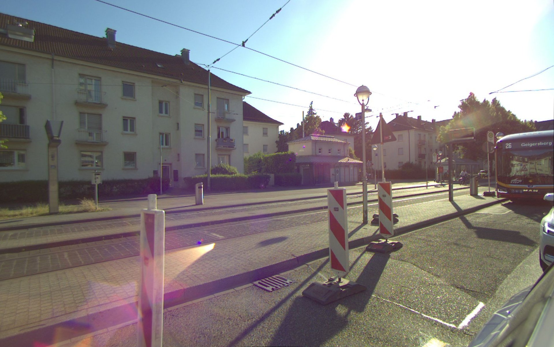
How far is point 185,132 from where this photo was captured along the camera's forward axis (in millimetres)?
27617

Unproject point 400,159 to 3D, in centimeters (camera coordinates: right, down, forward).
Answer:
(2797, -221, 6274)

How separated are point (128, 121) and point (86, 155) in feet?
13.6

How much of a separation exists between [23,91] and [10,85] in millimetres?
882

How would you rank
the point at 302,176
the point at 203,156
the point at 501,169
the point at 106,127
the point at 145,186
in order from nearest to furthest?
1. the point at 501,169
2. the point at 106,127
3. the point at 145,186
4. the point at 203,156
5. the point at 302,176

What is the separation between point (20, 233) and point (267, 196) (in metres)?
12.3

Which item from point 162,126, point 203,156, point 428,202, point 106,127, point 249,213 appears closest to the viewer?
point 249,213

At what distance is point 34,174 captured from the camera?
20.4 m

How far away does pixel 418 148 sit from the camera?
60568 mm

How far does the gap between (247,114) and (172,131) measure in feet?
79.1

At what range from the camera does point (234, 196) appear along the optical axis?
765 inches

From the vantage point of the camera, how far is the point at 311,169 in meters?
35.8

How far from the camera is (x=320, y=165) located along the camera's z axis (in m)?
35.0

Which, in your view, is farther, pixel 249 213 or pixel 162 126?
pixel 162 126

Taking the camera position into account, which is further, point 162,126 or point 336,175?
point 336,175

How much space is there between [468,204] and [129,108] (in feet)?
81.2

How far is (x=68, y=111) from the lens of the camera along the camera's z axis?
71.2 ft

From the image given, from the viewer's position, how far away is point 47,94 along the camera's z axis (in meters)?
20.9

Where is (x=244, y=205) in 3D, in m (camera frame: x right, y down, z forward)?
(-1.42, 1.66, 14.23)

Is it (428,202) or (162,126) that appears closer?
(428,202)

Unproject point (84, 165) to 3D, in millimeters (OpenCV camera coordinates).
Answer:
(-17124, -415, 26034)

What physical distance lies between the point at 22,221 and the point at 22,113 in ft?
51.1

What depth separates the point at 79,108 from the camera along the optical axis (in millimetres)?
22148
